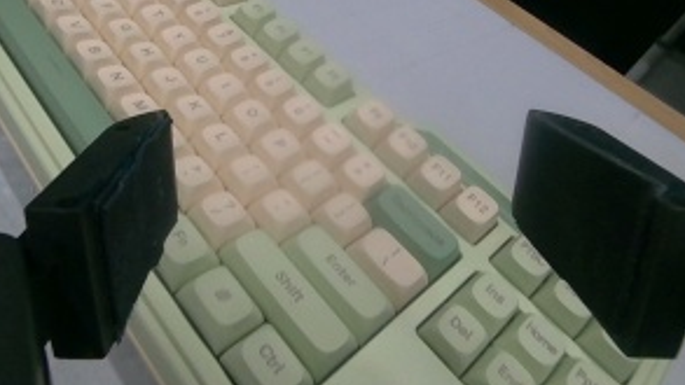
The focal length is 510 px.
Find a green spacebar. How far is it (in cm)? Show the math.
Pixel: (80, 117)
Edge pixels: (24, 78), (61, 54)
Span in pixels = √((61 − 24)² + (78 − 54)²) = 44 px
Real span ≈ 1.7 cm
Depth = focal length × real span ÷ span in pixels = 510 × 1.7 ÷ 44 = 19.7 cm
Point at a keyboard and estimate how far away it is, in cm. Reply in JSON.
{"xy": [351, 288], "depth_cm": 16.4}
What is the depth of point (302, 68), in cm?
23.7
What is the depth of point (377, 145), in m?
0.22
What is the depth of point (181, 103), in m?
0.20
